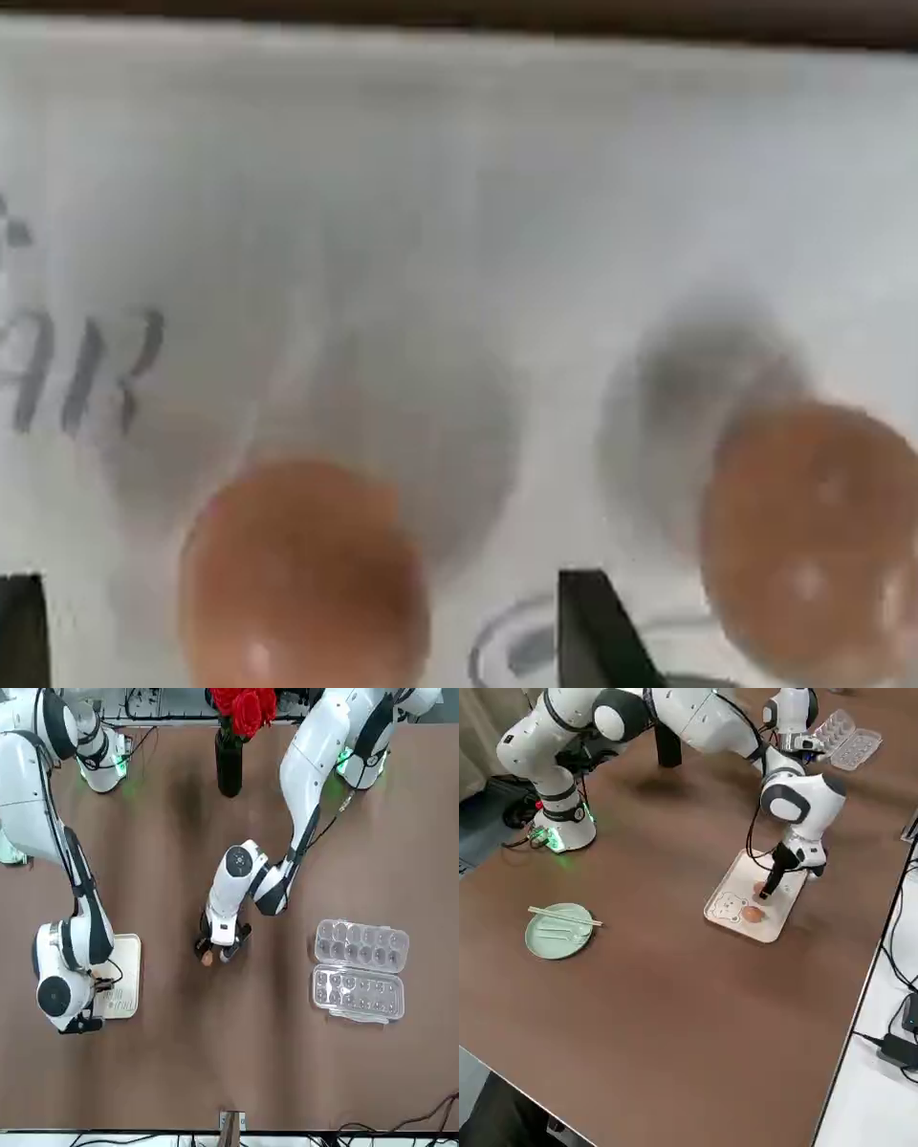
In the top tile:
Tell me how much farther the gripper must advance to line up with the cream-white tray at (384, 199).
0.3 inches.
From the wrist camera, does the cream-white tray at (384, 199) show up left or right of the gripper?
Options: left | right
right
